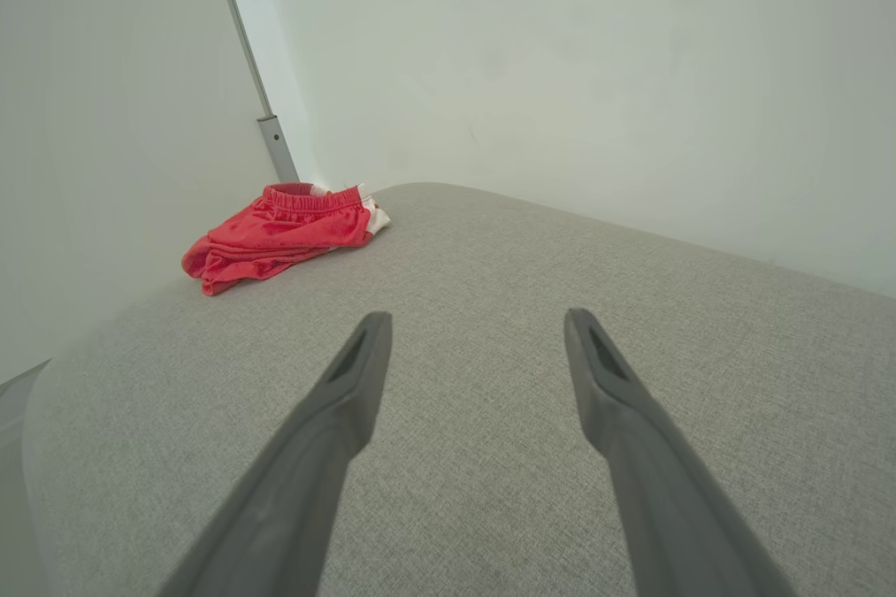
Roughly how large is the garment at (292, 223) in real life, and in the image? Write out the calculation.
Physical size ≈ 19.6 cm
Opposite edges: (182, 261), (371, 196)
Size in pixels = √((371 - 182)² + (261 - 196)²) = 200 px
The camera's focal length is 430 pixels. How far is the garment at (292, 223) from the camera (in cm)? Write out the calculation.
Depth = focal length × physical size / size in pixels = 430 × 19.6 / 200 = 42.1 cm
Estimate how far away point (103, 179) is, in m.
0.795
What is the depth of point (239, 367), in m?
0.306
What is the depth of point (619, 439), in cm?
7.9
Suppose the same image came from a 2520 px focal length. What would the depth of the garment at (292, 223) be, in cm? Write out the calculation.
Depth = focal length × physical size / size in pixels = 2520 × 19.6 / 200 = 247.0 cm
